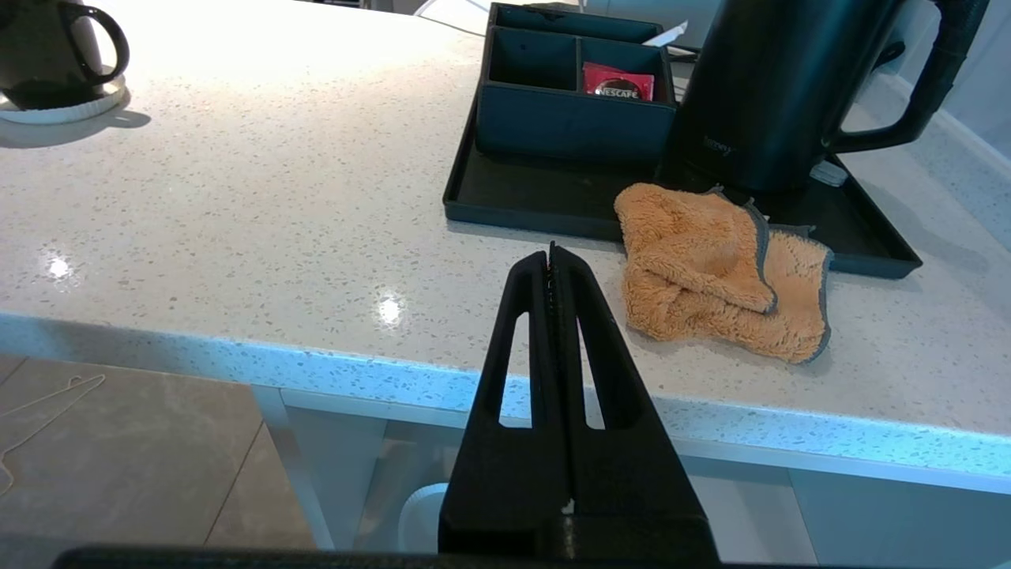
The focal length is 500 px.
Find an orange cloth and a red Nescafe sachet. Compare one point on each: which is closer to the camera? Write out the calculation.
Orange cloth: pixel (710, 268), depth ≈ 28.5 cm
Red Nescafe sachet: pixel (618, 81), depth ≈ 44.0 cm
Comparison: 28.5 < 44.0
Answer: orange cloth
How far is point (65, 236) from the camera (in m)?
0.307
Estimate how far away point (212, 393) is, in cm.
121.1
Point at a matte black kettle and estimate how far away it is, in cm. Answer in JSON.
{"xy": [774, 87], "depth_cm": 37.2}
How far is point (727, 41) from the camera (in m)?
0.390
